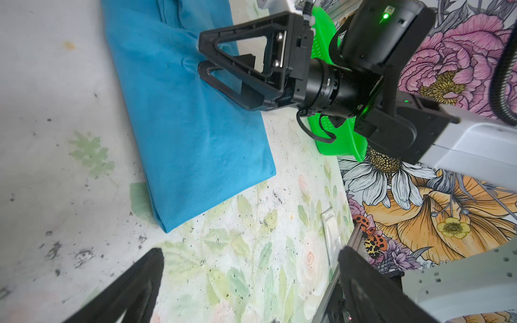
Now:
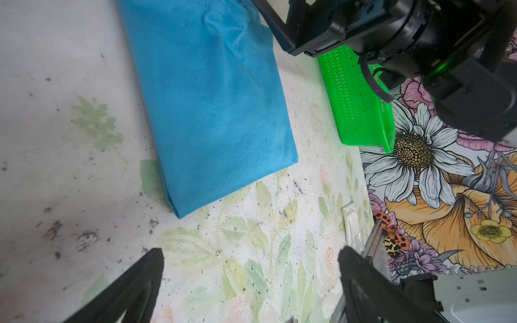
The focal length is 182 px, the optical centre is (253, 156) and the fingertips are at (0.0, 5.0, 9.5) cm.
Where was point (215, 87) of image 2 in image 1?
[196, 114]
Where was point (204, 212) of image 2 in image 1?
[188, 226]
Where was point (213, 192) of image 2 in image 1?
[196, 207]
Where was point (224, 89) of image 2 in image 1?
[204, 116]
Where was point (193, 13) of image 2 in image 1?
[174, 57]
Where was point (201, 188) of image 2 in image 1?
[186, 204]
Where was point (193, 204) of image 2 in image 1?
[179, 218]
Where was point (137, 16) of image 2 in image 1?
[126, 59]
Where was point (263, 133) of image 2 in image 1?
[241, 151]
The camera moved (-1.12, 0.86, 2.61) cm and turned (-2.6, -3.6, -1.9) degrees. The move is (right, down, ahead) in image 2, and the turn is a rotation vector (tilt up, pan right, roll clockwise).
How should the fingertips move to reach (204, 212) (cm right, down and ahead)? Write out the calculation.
In image 1: (188, 226)
Lens distortion: small
Without the rotation = (188, 226) rotated by (2.6, 3.6, 1.9) degrees = (199, 213)
Shift in x = 199 − 204 = -5 px, too small to triangulate
Depth ≈ 16.6 cm
Right of the camera ≈ -4.5 cm
Down from the camera ≈ 4.8 cm
Offset = (right, down, depth) − fingertips = (-4.5, 4.8, 16.6) − (0.0, 5.0, 9.5) = (-4.5, -0.2, 7.1) cm
Between the fingers? no
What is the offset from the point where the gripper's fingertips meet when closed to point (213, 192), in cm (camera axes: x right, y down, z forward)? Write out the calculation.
In image 1: (196, 207)
Lens distortion: small
Without the rotation = (196, 207) rotated by (2.6, 3.6, 1.9) degrees = (207, 196)
Shift in x = 207 − 213 = -6 px, too small to triangulate
Depth ≈ 15.7 cm
Right of the camera ≈ -3.5 cm
Down from the camera ≈ 2.9 cm
Offset = (right, down, depth) − fingertips = (-3.5, 2.9, 15.7) − (0.0, 5.0, 9.5) = (-3.5, -2.1, 6.2) cm
Between the fingers? no
